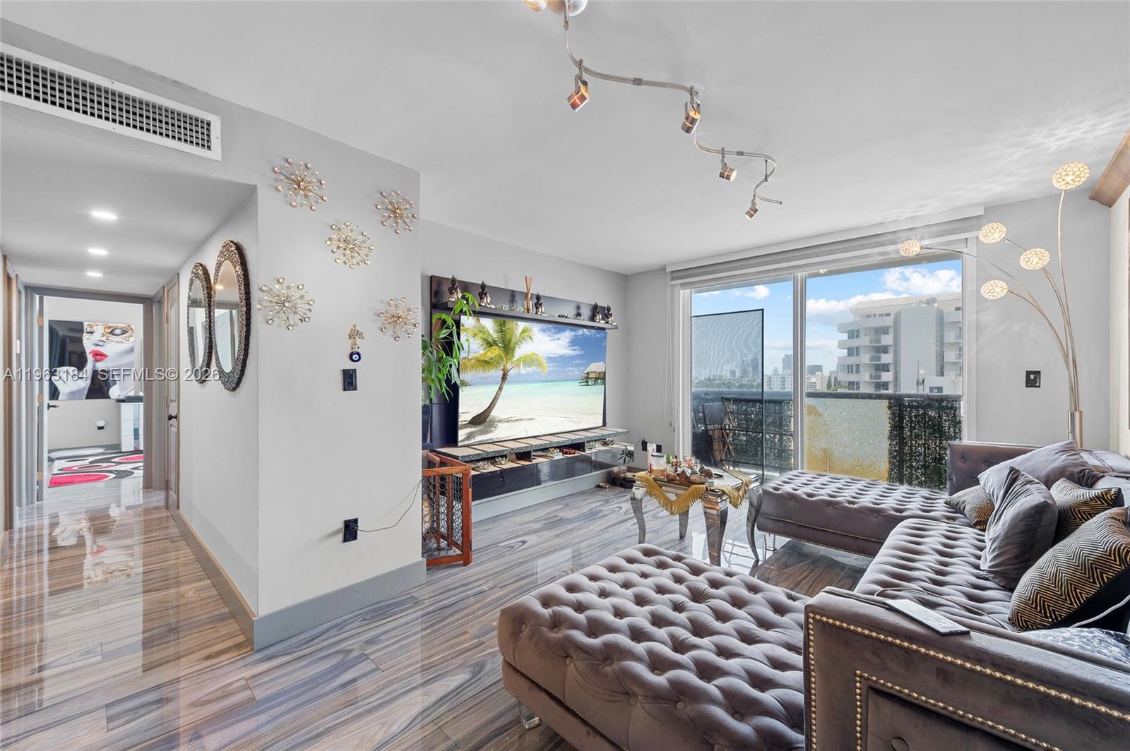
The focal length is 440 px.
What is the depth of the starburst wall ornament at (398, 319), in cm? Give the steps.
Edge pixels: (399, 297), (399, 341)
Physical size ≈ 24.4 cm
Apparent size = 341 - 297 = 44 px
Depth = focal length · physical size / apparent size = 440 · 24.4 / 44 = 244.0 cm
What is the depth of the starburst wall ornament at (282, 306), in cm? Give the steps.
Edge pixels: (257, 305), (314, 304)
Physical size ≈ 26.4 cm
Apparent size = √((314 - 257)² + (305 - 304)²) = 57 px
Depth = focal length · physical size / apparent size = 440 · 26.4 / 57 = 203.8 cm
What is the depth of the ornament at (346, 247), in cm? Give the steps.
Edge pixels: (325, 244), (373, 245)
Physical size ≈ 25.2 cm
Apparent size = √((373 - 325)² + (245 - 244)²) = 48 px
Depth = focal length · physical size / apparent size = 440 · 25.2 / 48 = 231.0 cm
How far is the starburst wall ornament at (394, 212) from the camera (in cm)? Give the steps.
Edge pixels: (397, 189), (397, 234)
Physical size ≈ 24.9 cm
Apparent size = 234 - 189 = 45 px
Depth = focal length · physical size / apparent size = 440 · 24.9 / 45 = 243.5 cm
